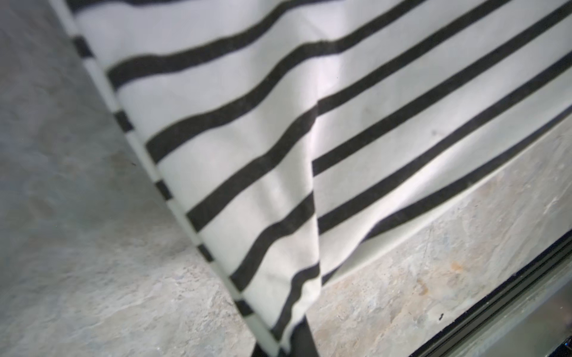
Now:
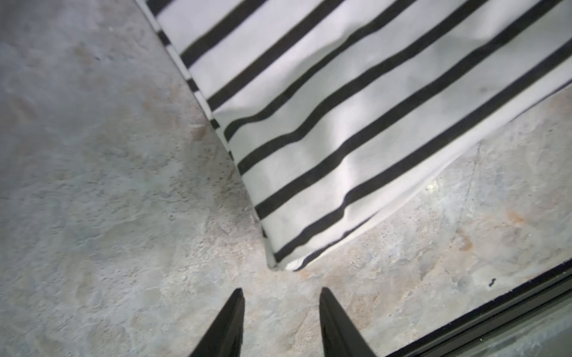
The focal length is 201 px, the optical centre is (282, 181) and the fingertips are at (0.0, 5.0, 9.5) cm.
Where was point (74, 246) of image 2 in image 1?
[65, 338]
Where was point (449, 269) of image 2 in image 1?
[411, 311]
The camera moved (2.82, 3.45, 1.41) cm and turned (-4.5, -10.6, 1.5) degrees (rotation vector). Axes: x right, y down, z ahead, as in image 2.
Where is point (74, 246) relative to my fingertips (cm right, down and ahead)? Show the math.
In image 1: (65, 338)
Lens distortion: small
With the camera's turn undone = (65, 338) rotated by (4.5, 10.6, -1.5) degrees = (144, 298)
Disparity in x = 144 - 74 = 70 px
Pixels from centre = 144 - 282 = -138 px
Depth = (focal length * move right - pixels from centre * move ahead) / disparity = (201 * 2.82 - (-138) * 1.41) / 70 = (566.82 - (-194.58)) / 70 = 761.4 / 70 = 10.9 cm
Right of the camera: about -11.4 cm
Down from the camera: about 3.3 cm
From the fingertips = (right, down, depth) - fingertips = (-11.4, 3.3, 10.9) - (0.0, 5.0, 9.5) = (-11.4, -1.7, 1.4) cm
Is that point where the fingertips would close? no
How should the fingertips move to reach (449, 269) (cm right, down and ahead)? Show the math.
In image 1: (411, 311)
Lens distortion: small, but non-square pixels can throw off triangulation
Depth by eye: about 17.3 cm
Right of the camera: about 14.4 cm
Down from the camera: about 7.2 cm
From the fingertips = (right, down, depth) - fingertips = (14.4, 7.2, 17.3) - (0.0, 5.0, 9.5) = (14.4, 2.2, 7.8) cm
Is that point where the fingertips would close? no
